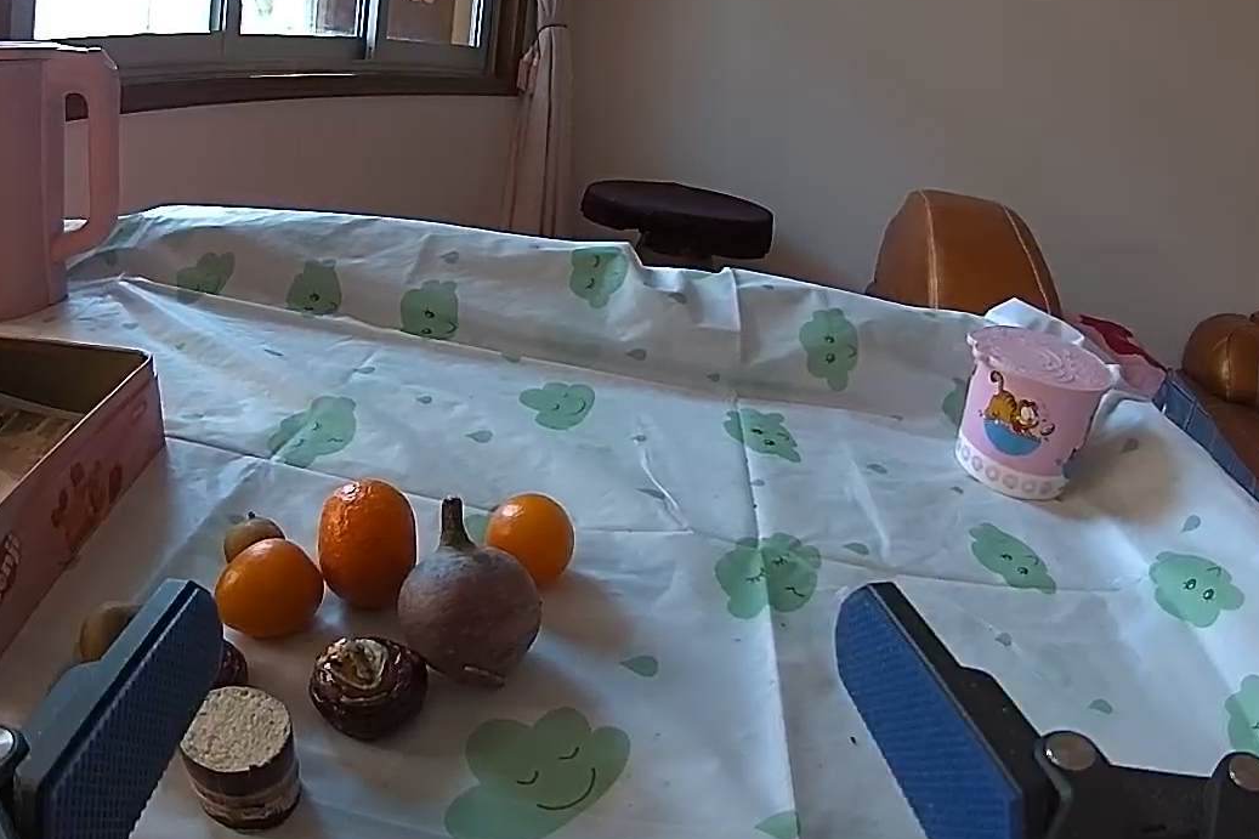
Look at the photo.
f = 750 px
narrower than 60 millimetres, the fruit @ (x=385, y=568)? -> yes
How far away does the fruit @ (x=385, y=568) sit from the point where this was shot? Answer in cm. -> Maybe 25.7 centimetres.
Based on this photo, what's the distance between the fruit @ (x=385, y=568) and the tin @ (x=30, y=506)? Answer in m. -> About 0.141 metres.
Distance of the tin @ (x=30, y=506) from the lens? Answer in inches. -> Approximately 9.2 inches.
